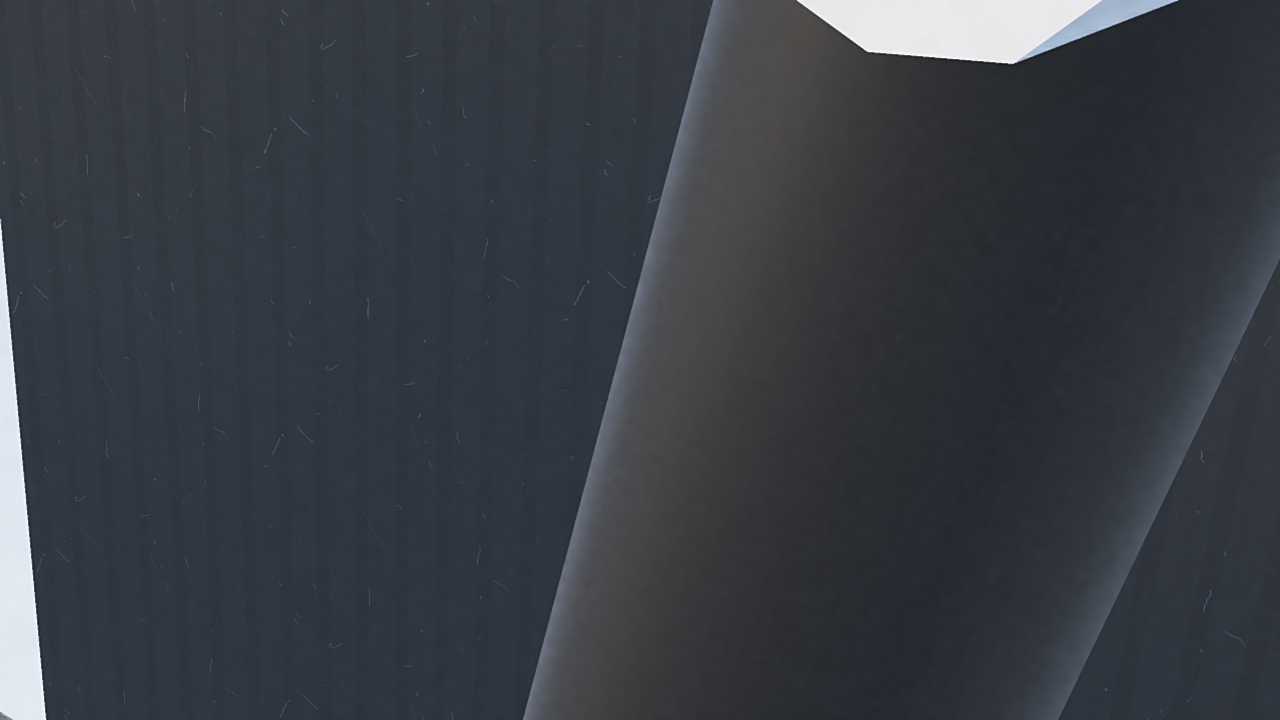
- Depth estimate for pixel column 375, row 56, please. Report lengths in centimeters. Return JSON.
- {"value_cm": 119.1}
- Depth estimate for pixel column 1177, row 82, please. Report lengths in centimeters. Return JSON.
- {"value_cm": 34.2}
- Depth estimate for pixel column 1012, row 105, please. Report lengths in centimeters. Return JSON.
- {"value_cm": 34.6}
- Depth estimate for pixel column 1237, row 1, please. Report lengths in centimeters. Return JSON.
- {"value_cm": 33.4}
